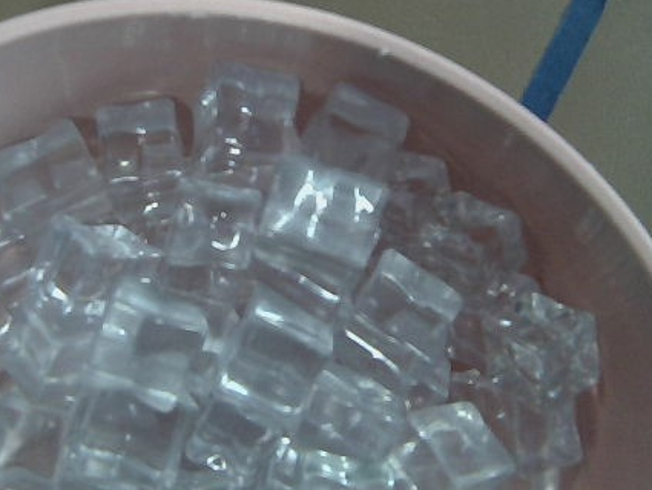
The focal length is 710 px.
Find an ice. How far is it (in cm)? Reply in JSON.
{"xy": [356, 131], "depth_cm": 16.2}
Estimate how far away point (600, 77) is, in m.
0.213
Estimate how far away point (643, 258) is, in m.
0.120
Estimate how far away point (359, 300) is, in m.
0.167
